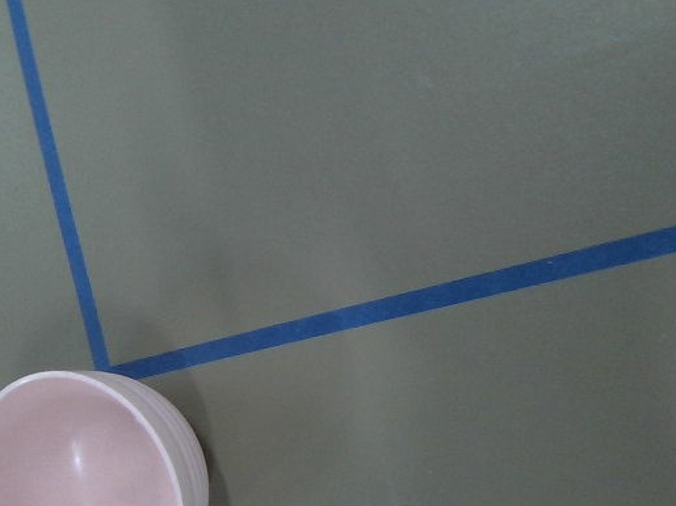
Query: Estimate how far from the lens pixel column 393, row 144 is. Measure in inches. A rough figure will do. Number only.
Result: 11
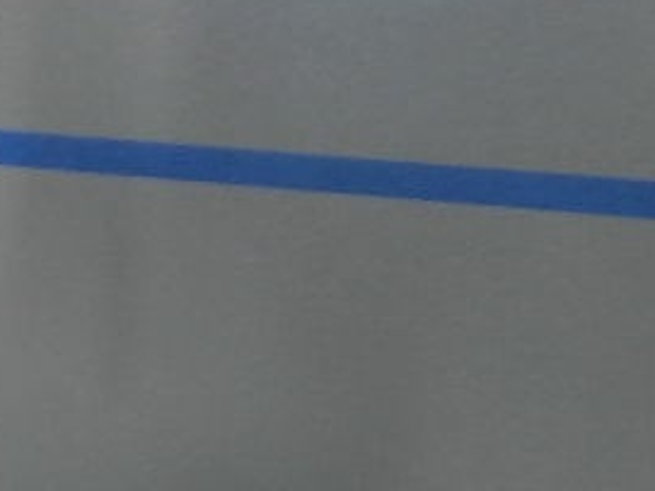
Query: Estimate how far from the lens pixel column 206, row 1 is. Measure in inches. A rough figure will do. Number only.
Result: 12
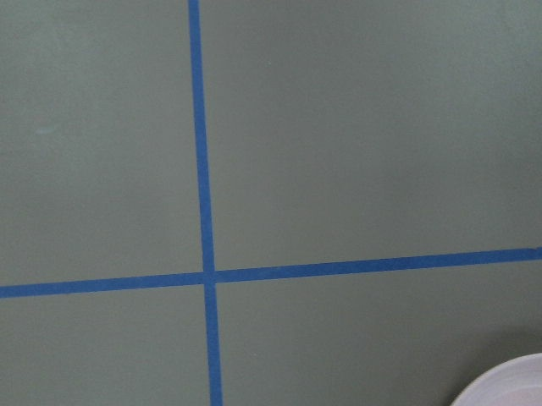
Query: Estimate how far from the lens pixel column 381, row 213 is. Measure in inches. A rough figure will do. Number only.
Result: 13
